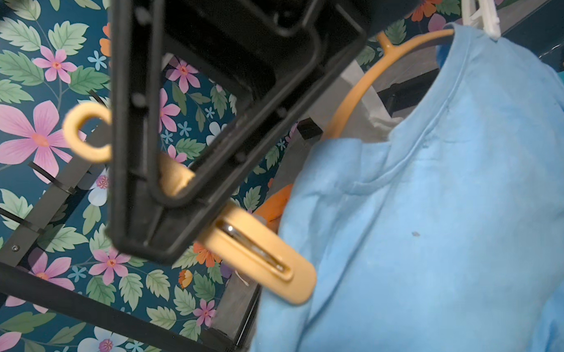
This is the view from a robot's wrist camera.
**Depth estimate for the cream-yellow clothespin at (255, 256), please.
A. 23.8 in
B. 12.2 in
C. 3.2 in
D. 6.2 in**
C.

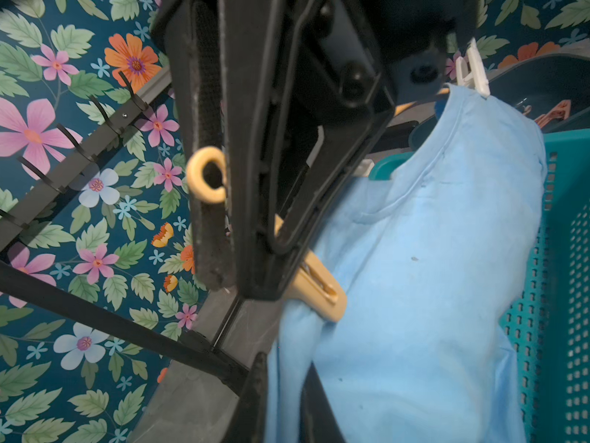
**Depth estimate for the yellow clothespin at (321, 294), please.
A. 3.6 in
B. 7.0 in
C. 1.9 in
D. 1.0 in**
A.

